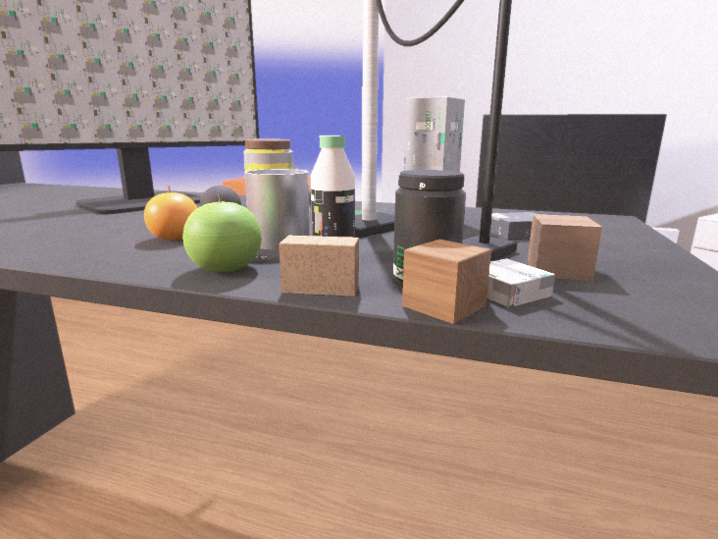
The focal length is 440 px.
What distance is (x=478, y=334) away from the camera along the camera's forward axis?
359 mm

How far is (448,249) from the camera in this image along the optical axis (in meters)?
0.38

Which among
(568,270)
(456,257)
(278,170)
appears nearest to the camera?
(456,257)

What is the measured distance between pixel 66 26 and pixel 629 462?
5.813 feet

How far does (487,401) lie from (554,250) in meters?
1.28

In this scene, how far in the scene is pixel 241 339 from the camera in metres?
2.09

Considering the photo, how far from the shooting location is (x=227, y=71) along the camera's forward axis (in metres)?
1.01

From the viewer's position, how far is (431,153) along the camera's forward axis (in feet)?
2.29

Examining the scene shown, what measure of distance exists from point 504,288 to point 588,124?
228.6cm

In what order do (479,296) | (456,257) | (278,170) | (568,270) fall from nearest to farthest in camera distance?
(456,257) < (479,296) < (568,270) < (278,170)

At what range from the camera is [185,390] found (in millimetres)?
1687

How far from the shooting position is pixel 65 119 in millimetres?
808

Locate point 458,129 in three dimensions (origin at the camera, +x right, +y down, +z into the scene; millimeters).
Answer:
(165, -232, 714)

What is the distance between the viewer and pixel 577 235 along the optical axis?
18.21 inches

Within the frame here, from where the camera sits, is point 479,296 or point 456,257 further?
point 479,296

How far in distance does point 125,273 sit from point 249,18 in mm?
798

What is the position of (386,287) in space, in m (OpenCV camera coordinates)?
(0.029, 0.018, 0.452)

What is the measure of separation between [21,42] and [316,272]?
73.1cm

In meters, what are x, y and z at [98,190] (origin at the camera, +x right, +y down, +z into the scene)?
(-0.673, -0.204, 1.131)

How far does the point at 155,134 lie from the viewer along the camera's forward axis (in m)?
0.93

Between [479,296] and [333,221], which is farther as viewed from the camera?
[333,221]

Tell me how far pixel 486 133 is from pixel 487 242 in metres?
2.07
